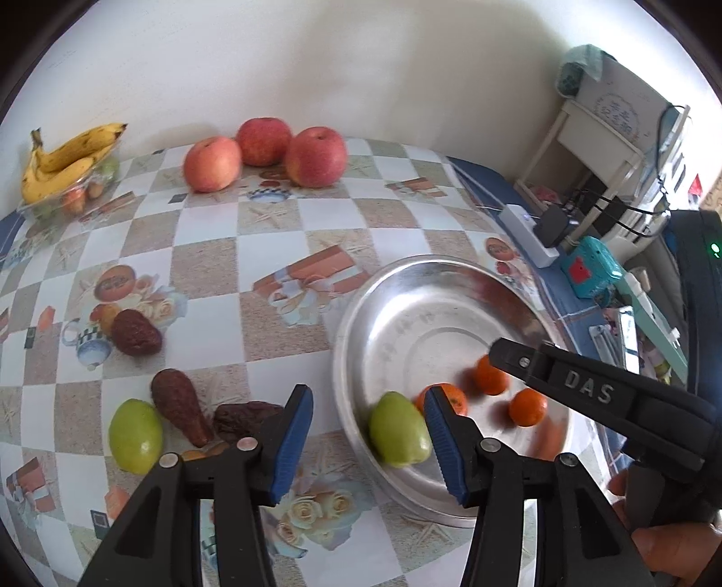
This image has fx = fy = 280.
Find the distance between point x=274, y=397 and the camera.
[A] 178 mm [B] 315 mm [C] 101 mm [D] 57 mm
A
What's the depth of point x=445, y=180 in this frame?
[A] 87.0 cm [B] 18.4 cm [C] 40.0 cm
C
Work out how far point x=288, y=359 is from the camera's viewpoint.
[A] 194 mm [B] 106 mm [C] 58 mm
A
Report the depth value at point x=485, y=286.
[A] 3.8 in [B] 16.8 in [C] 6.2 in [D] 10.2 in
D
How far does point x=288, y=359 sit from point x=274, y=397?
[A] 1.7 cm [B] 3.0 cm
B
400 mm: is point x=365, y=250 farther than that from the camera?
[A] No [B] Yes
A
